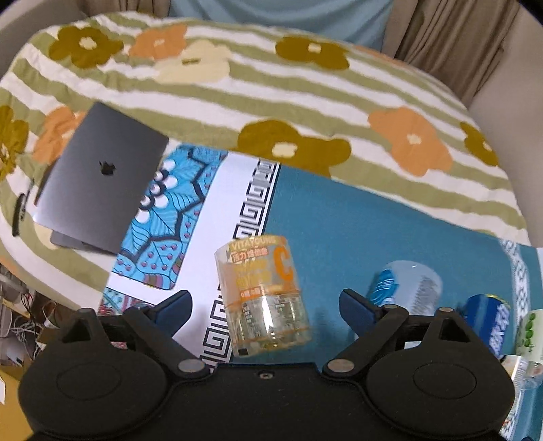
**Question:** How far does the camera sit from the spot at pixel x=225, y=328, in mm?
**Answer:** The distance between the lens and the spot at pixel x=225, y=328 is 199 mm.

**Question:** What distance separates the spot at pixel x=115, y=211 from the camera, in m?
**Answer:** The spot at pixel x=115, y=211 has a depth from the camera of 0.404 m.

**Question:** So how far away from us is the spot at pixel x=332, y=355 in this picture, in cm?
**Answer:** The estimated depth of the spot at pixel x=332, y=355 from the camera is 19.7 cm.

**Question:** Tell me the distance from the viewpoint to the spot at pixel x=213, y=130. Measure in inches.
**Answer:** Along the camera's viewing axis, the spot at pixel x=213, y=130 is 21.1 in out.

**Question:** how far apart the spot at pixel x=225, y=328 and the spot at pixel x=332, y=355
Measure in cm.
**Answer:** The real-world distance between the spot at pixel x=225, y=328 and the spot at pixel x=332, y=355 is approximately 9.4 cm.

